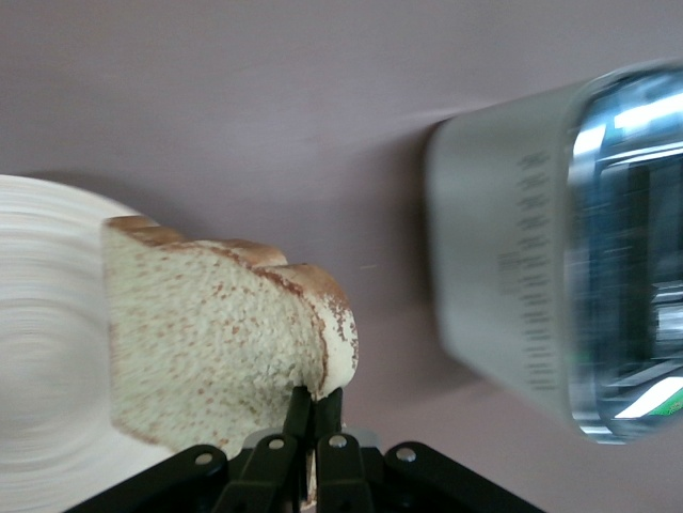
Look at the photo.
Depth reading at the toaster @ [511, 290] (metres)? Answer: ~0.298 meters
which is deeper the plate @ [44, 352] or the bread @ [213, 341] Answer: The plate
How far into the scene is point [254, 403], counting from the camera (metres)? Answer: ~0.164 meters
Between point [59, 228] and point [460, 198], which is at greater depth? Answer: Point [460, 198]
Point [544, 485] vs point [92, 20], which is nearer the lens? Answer: Point [92, 20]
